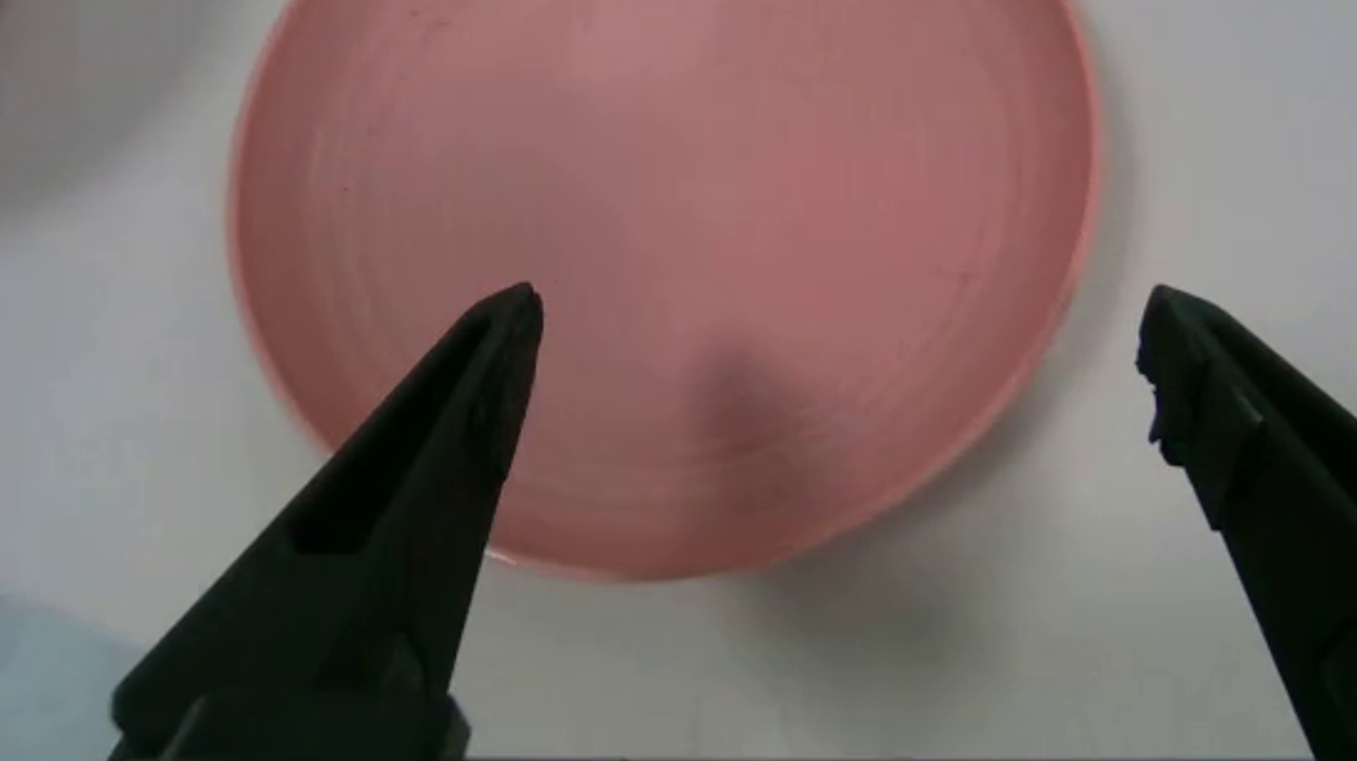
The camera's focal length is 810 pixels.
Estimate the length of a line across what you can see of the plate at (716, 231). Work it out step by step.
True span ≈ 16.4 cm
Endpoints: (231, 231), (1090, 231)
Span in pixels = 1090 - 231 = 859 px
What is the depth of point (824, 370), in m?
0.161
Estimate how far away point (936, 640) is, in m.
0.144
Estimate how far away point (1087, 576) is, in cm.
14.5
